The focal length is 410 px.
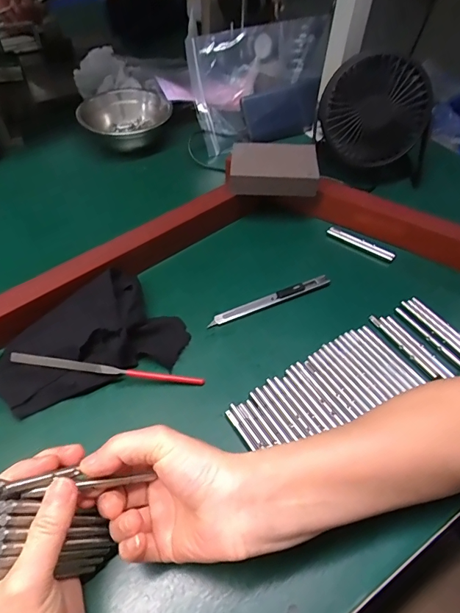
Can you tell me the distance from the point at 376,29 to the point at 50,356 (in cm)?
76.2

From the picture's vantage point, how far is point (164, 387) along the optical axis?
0.353 m

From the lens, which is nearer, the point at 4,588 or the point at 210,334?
the point at 4,588

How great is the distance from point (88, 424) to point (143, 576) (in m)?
0.129

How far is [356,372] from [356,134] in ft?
1.074

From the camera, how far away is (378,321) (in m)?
0.390

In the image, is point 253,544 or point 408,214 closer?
point 253,544

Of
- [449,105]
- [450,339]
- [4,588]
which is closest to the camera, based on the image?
[4,588]

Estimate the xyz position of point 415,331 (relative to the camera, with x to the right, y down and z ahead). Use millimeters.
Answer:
(175, 24, 388)

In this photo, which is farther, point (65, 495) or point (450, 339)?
point (450, 339)

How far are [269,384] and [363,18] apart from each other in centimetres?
44.8

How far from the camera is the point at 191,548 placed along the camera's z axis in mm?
231

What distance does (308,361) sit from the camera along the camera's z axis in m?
0.365

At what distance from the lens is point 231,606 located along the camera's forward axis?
0.256 metres

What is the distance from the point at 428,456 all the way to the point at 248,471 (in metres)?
0.108

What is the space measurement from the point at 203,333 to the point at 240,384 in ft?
0.218

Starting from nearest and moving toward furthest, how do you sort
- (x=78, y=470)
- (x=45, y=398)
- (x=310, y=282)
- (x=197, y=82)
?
(x=78, y=470) → (x=45, y=398) → (x=310, y=282) → (x=197, y=82)

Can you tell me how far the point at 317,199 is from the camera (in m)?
0.470

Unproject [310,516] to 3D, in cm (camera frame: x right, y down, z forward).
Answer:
(4.4, 11.5, 22.6)

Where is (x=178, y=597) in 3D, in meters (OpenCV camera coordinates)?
(-0.032, 0.183, 0.259)

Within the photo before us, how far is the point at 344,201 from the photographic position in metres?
0.466

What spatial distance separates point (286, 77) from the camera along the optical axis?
63.0 centimetres

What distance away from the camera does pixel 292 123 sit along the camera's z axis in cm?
60.8
